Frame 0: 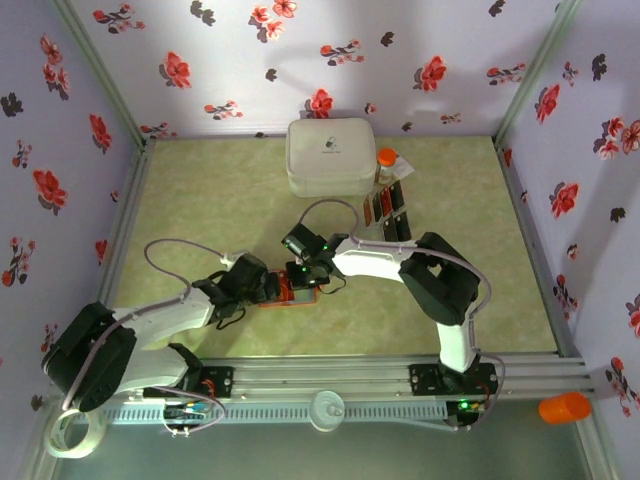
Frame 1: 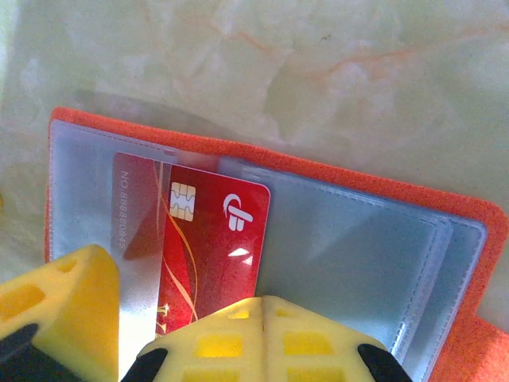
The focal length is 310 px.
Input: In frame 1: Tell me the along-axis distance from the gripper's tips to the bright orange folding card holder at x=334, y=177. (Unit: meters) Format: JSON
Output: {"estimate_m": 0.011}
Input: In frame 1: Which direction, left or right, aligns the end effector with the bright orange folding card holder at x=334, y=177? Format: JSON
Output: {"estimate": "right"}
